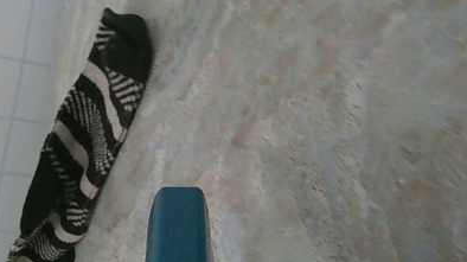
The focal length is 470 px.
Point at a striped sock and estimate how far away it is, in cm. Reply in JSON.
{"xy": [76, 178], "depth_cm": 30.9}
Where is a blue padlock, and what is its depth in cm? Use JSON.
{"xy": [177, 249], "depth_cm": 9.1}
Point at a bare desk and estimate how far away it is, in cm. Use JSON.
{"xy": [378, 154], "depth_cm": 11.5}
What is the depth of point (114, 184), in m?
0.279
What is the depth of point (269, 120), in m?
0.156
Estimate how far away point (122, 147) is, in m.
0.275
